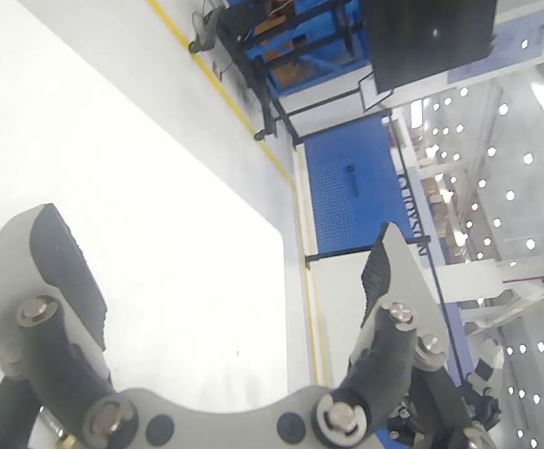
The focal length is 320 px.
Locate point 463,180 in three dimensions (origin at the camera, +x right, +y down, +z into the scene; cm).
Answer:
(327.3, -75.9, 566.8)

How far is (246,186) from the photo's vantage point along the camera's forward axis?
2497 mm

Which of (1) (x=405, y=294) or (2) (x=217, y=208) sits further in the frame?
(2) (x=217, y=208)

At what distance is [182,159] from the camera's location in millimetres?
455

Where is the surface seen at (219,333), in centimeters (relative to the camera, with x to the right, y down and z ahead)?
(-7.8, 16.3, 46.9)

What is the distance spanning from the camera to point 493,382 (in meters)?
0.338

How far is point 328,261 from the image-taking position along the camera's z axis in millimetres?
3366

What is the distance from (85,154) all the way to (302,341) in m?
2.953

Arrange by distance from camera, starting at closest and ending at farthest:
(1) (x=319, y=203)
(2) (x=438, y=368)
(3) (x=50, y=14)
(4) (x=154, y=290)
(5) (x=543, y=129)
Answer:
(2) (x=438, y=368)
(4) (x=154, y=290)
(3) (x=50, y=14)
(1) (x=319, y=203)
(5) (x=543, y=129)

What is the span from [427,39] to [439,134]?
3.640m

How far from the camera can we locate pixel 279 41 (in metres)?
2.650

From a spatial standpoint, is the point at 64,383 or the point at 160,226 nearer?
the point at 64,383

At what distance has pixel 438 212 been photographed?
5.681 metres

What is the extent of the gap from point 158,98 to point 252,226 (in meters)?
1.304

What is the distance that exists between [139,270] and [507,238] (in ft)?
20.777

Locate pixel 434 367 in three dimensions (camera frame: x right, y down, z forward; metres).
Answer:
(0.041, 0.036, 0.083)

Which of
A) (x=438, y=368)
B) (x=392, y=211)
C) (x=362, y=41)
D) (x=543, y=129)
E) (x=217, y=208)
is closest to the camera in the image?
(x=438, y=368)

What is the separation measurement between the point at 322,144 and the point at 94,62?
9.649 ft

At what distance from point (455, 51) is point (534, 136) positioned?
3055 millimetres

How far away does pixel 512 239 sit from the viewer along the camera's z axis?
5249 millimetres

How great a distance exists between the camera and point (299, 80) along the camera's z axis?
3144 millimetres

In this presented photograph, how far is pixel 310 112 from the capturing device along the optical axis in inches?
142.86
